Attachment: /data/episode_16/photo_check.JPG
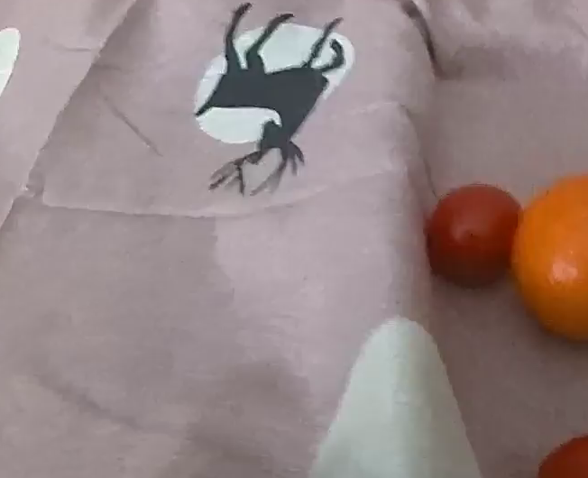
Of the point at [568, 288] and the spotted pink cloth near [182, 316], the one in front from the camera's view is the point at [568, 288].
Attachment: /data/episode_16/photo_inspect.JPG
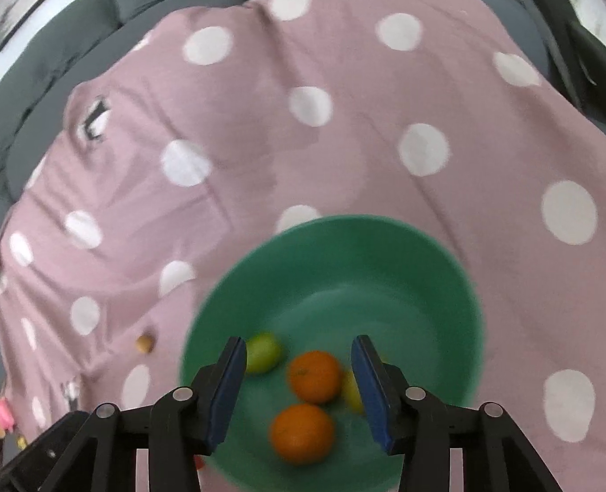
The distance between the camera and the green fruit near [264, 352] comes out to 21.7 cm.
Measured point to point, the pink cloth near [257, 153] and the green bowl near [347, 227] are 21.3 cm apart.
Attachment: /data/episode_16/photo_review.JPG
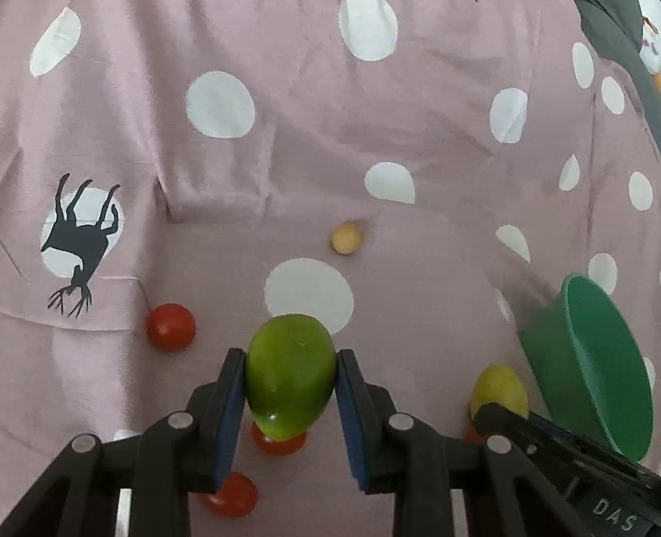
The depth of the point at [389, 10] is 23.5 cm.
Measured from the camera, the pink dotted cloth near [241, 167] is 25.2 cm away.
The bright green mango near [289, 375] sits 9.9 cm from the camera.
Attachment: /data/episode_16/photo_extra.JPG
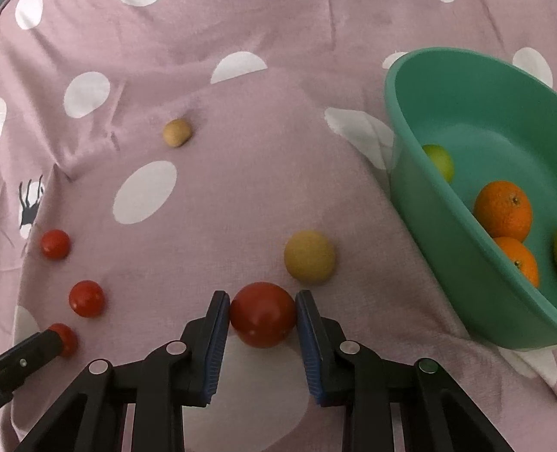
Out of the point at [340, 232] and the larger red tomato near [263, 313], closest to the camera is the larger red tomato near [263, 313].
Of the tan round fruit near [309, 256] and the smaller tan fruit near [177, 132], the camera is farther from the smaller tan fruit.
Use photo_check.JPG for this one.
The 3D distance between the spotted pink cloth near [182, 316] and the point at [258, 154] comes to 7.2 cm.
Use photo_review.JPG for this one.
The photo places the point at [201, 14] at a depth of 21.3 cm.
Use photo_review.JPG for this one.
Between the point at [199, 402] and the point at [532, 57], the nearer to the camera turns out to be the point at [199, 402].
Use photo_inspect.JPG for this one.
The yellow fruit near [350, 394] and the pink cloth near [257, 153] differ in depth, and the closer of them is the yellow fruit.
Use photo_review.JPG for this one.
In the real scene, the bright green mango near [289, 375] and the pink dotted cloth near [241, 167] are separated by 20.1 cm, point to point.
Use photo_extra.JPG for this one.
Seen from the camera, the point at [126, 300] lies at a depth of 15.6 cm.
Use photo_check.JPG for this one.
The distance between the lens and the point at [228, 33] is 24.7 cm.
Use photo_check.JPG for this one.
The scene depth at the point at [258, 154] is 20.8 cm.
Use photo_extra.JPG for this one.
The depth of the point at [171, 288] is 15.6 cm.
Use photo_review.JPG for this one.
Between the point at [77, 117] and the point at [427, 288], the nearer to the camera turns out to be the point at [77, 117].
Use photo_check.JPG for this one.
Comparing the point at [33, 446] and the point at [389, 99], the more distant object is the point at [389, 99].
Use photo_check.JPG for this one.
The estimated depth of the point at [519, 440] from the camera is 11.7 cm.
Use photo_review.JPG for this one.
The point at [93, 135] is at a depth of 19.3 cm.
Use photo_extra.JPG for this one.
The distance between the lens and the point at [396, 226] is 11.5 cm.
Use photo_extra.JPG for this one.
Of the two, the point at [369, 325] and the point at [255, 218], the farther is the point at [255, 218].
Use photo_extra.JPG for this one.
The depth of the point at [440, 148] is 14.1 cm.
